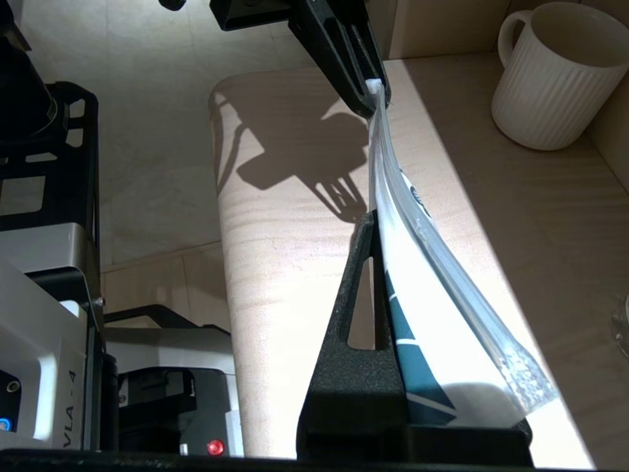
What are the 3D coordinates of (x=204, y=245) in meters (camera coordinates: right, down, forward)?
(-0.290, 0.026, 1.173)

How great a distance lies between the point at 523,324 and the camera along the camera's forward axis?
28.8cm

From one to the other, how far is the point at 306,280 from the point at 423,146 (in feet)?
0.583

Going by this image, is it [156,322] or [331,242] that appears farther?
[156,322]

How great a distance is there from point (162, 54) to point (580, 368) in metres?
1.789

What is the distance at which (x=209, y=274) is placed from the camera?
112.2 centimetres

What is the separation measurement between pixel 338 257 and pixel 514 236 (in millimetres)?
146

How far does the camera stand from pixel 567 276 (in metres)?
0.309

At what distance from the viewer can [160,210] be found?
1.249 m

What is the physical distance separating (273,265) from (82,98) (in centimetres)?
39.2

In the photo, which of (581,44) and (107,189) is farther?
(107,189)

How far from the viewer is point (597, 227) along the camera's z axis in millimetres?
335

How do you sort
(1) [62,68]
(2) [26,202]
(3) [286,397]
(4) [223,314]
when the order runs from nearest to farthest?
(3) [286,397] < (2) [26,202] < (4) [223,314] < (1) [62,68]

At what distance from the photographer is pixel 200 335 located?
2.557ft

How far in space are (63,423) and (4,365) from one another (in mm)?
60

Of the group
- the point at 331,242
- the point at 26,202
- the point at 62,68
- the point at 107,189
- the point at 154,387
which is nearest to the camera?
the point at 331,242

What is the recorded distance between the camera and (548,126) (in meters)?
0.352

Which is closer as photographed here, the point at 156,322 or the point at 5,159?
the point at 5,159

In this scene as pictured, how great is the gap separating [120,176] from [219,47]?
2.303 feet

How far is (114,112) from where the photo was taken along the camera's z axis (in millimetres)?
1502

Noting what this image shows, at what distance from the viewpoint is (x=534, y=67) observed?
32.6cm

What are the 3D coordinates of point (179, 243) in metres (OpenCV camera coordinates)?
(-0.360, 0.021, 1.184)

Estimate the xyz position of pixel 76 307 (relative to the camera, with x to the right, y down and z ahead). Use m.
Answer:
(-0.214, 0.065, 0.405)
